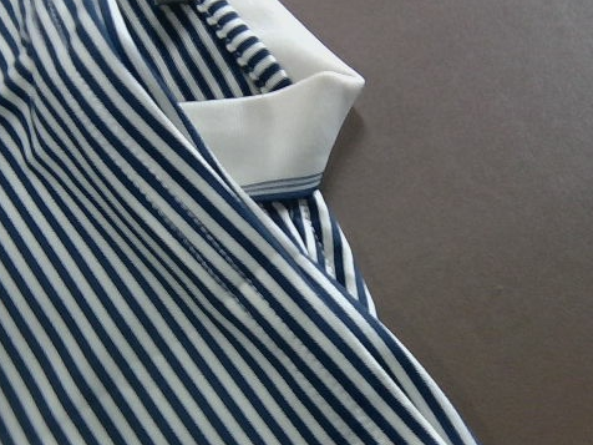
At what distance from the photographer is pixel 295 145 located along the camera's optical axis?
18.5cm

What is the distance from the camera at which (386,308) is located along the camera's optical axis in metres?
0.180

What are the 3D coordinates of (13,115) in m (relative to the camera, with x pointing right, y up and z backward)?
(-0.097, 0.036, -0.196)

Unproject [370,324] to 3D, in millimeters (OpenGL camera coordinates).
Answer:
(21, -29, -164)

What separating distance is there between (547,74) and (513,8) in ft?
0.103

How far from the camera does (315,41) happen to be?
0.681 feet

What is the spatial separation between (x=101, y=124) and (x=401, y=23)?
0.393 ft

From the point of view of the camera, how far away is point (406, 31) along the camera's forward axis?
22.1 centimetres

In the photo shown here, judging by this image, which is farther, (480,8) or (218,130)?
(480,8)

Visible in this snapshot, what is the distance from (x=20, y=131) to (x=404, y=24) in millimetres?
144

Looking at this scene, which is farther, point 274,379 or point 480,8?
point 480,8

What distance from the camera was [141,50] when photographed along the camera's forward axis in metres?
0.213

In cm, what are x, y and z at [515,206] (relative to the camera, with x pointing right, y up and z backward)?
(7.3, 0.5, -19.3)

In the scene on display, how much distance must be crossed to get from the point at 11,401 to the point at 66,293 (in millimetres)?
35

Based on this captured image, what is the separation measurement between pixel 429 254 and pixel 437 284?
1.0 centimetres

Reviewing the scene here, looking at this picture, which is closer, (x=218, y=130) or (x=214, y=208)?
(x=214, y=208)

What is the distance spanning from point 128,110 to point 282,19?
7.4 cm

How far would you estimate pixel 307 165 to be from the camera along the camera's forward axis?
7.29 inches

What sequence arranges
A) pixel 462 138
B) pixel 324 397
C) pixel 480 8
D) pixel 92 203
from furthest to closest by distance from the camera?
pixel 480 8 > pixel 462 138 > pixel 92 203 > pixel 324 397

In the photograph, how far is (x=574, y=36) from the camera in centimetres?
22.0

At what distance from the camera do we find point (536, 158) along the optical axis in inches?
7.89

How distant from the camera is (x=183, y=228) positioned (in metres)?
0.169

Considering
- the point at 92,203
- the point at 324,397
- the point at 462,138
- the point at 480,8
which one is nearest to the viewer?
the point at 324,397
